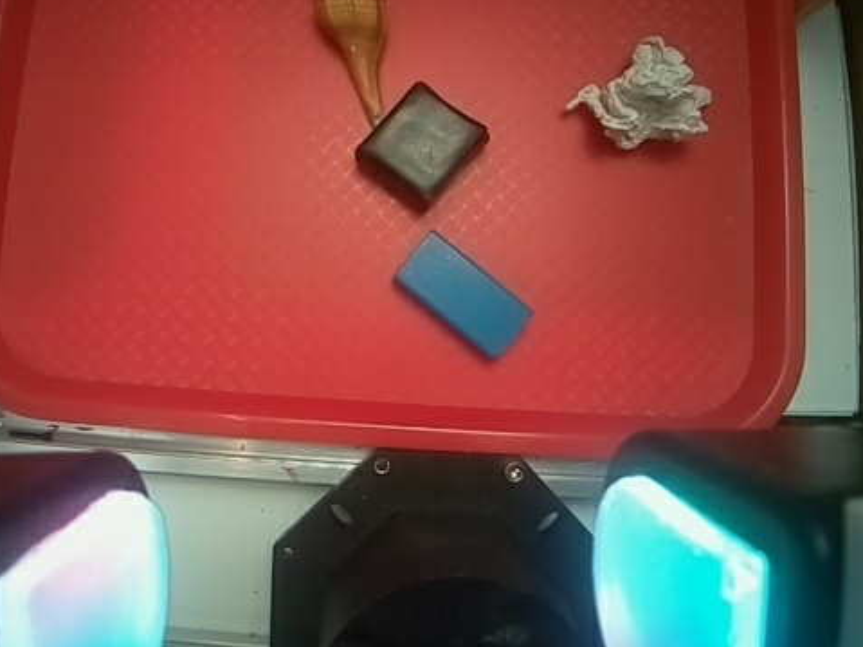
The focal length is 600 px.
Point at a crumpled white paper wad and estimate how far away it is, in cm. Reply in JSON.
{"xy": [645, 96], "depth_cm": 28.5}
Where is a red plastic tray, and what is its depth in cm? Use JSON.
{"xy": [175, 296], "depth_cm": 29.7}
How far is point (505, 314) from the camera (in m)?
0.28
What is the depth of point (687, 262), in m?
0.29
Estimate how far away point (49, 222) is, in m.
0.30
